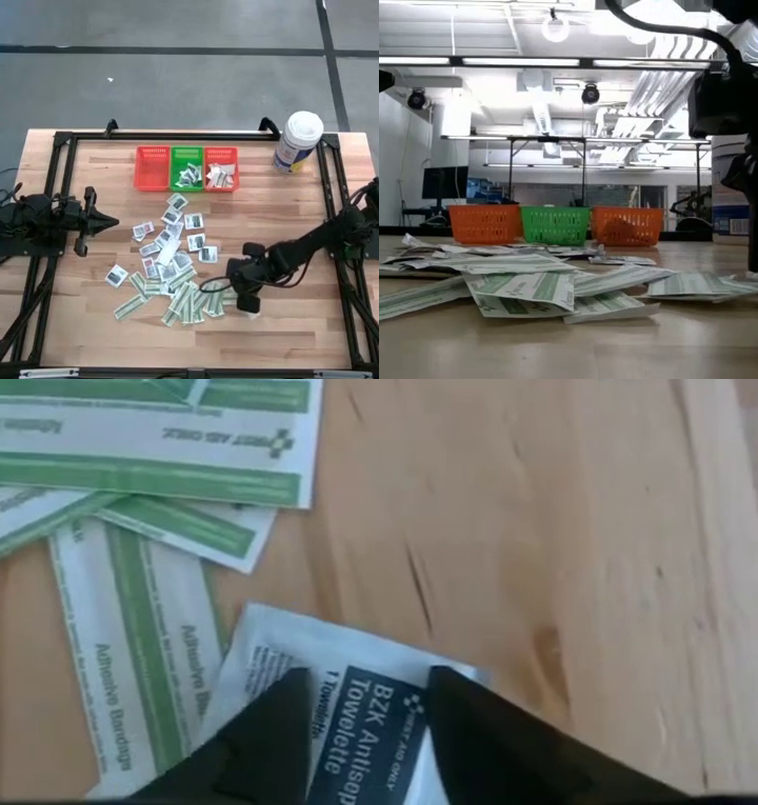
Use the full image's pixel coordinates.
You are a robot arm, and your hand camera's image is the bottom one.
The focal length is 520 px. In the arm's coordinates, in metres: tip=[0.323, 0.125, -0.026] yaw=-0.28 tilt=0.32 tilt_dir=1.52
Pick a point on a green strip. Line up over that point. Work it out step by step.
Green strip: pixel (136, 622)
Where the gripper would land: (377, 686)
Error right in the image: about -0.053 m
Error up in the image: about 0.013 m
Image right, in the arm's axes = (cos(yaw), sin(yaw)) = (cos(-0.28), sin(-0.28)) = (0.961, -0.276)
Image up, in the arm's axes = (-sin(yaw), cos(yaw)) = (0.276, 0.961)
Move = error right * image right + error up * image up = -0.053 * (0.961, -0.276) + 0.013 * (0.276, 0.961) = (-0.047, 0.027) m
Goal = tip + move = (0.323, 0.125) + (-0.047, 0.027) = (0.276, 0.152) m
Distance to move = sqrt((-0.047)^2 + 0.027^2) = 0.054 m
Lined up already (within 0.02 m)? 0.054 >= 0.02, so no
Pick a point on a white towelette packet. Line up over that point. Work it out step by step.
White towelette packet: pixel (357, 742)
Where the gripper would land: (377, 686)
Error right in the image: about -0.004 m
Error up in the image: about -0.012 m
Image right, in the arm's axes = (cos(yaw), sin(yaw)) = (cos(-0.28), sin(-0.28)) = (0.961, -0.276)
Image up, in the arm's axes = (-sin(yaw), cos(yaw)) = (0.276, 0.961)
Move = error right * image right + error up * image up = -0.004 * (0.961, -0.276) + (-0.012) * (0.276, 0.961) = (-0.007, -0.010) m
Goal = tip + move = (0.323, 0.125) + (-0.007, -0.010) = (0.316, 0.115) m
Distance to move = sqrt((-0.007)^2 + (-0.010)^2) = 0.012 m
Lined up already (within 0.02 m)? 0.012 < 0.02, so yes
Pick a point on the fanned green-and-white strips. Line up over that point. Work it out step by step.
Fanned green-and-white strips: pixel (111, 430)
Where the gripper would land: (377, 686)
Error right in the image: about -0.057 m
Error up in the image: about 0.054 m
Image right, in the arm's axes = (cos(yaw), sin(yaw)) = (cos(-0.28), sin(-0.28)) = (0.961, -0.276)
Image up, in the arm's axes = (-sin(yaw), cos(yaw)) = (0.276, 0.961)
Move = error right * image right + error up * image up = -0.057 * (0.961, -0.276) + 0.054 * (0.276, 0.961) = (-0.040, 0.068) m
Goal = tip + move = (0.323, 0.125) + (-0.040, 0.068) = (0.283, 0.193) m
Distance to move = sqrt((-0.040)^2 + 0.068^2) = 0.079 m
Lined up already (within 0.02 m)? 0.079 >= 0.02, so no
